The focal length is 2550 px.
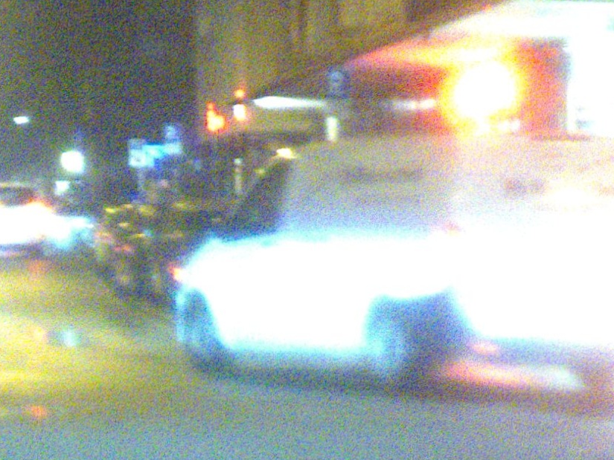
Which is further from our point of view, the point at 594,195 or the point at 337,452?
the point at 594,195

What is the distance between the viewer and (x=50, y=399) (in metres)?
16.7

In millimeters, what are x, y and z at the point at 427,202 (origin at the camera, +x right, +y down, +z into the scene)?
(830, -191, 17665)

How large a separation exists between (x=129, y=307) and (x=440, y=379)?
17545mm

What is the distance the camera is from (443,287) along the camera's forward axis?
1727 cm

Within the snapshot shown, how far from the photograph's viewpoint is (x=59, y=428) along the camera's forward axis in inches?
546

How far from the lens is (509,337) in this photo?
1699 cm

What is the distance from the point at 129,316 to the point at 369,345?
1621cm

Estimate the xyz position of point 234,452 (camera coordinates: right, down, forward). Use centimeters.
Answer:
(-38, 114, 1308)

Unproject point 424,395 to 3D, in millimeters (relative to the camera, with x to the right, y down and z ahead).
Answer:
(793, 1112, 17249)

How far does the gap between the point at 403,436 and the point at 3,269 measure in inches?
2094

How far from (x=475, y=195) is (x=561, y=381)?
54.3 inches

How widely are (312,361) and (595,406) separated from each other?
9.65ft

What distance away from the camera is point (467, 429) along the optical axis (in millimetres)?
14500

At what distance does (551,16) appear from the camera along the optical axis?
3101 centimetres

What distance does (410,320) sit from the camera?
57.6ft

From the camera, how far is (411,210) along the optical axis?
1782 centimetres

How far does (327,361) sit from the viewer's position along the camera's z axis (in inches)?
753

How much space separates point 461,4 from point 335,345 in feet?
63.2
